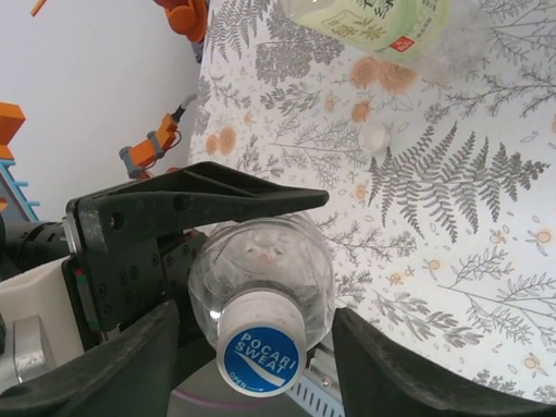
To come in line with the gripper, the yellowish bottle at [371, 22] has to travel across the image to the left.
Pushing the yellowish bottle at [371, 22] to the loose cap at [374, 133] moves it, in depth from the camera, farther
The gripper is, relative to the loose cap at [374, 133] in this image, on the left.
